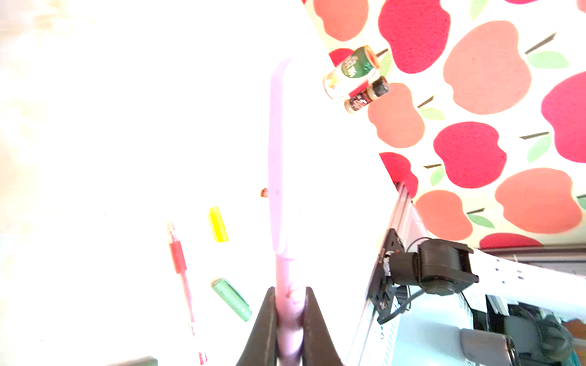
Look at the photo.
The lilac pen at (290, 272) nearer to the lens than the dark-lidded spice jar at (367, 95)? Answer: Yes.
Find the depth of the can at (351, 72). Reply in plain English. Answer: Maybe 0.448 meters.
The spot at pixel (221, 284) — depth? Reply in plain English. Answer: Approximately 0.225 meters.
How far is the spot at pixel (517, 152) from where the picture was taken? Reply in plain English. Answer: Somewhere near 0.495 meters.
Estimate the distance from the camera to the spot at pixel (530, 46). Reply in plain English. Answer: Around 0.414 meters.
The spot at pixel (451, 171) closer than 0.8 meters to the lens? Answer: Yes.
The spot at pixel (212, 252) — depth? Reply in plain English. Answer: It's about 0.237 meters away.
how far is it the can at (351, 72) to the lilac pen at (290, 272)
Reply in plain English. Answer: Approximately 0.474 meters.
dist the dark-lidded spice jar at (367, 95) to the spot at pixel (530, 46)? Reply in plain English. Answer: Best guess: 0.315 meters.
